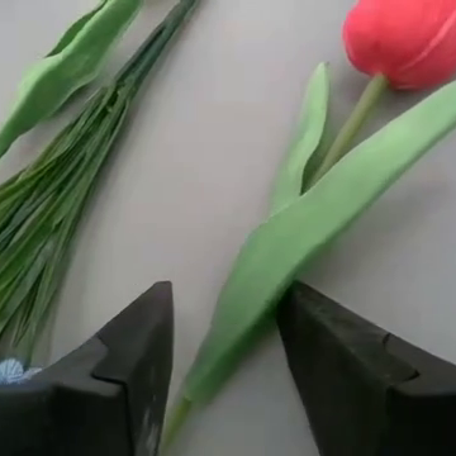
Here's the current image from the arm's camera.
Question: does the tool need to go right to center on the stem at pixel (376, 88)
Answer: Yes

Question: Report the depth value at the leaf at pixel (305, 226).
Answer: 9.2 centimetres

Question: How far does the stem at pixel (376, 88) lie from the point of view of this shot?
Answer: 10.8 centimetres

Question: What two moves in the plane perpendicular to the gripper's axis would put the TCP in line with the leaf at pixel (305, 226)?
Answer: Right 1.6 centimetres, then up 2.4 centimetres

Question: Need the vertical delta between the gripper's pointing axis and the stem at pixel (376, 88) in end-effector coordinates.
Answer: Up 5.3 centimetres

